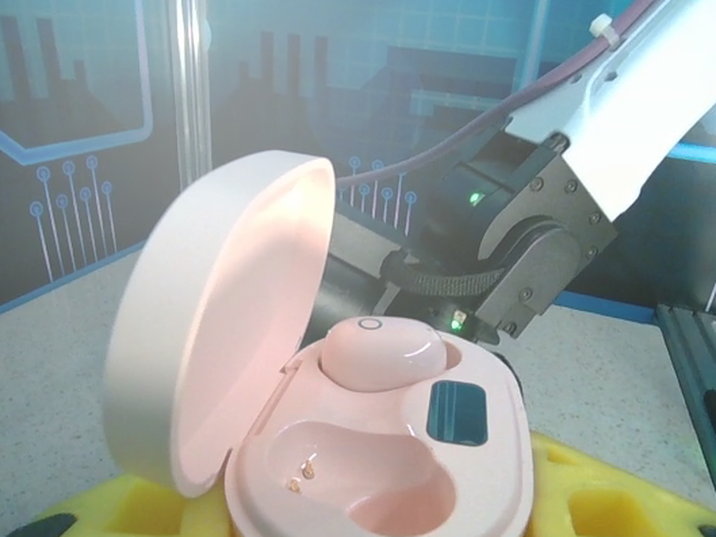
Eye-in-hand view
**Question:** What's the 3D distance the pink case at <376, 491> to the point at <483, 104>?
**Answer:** 701 millimetres.

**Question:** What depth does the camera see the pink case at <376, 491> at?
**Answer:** 68 millimetres.

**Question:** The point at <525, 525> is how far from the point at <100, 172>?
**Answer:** 774 millimetres.

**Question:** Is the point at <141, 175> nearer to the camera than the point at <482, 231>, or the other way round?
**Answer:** The point at <482, 231>.

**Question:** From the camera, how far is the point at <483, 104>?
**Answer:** 701 millimetres.

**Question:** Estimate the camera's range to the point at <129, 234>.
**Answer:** 794 millimetres.

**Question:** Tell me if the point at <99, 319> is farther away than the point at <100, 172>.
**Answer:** No.

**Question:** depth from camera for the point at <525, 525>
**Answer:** 60 millimetres.

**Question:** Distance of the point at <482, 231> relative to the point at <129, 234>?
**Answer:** 691 millimetres.

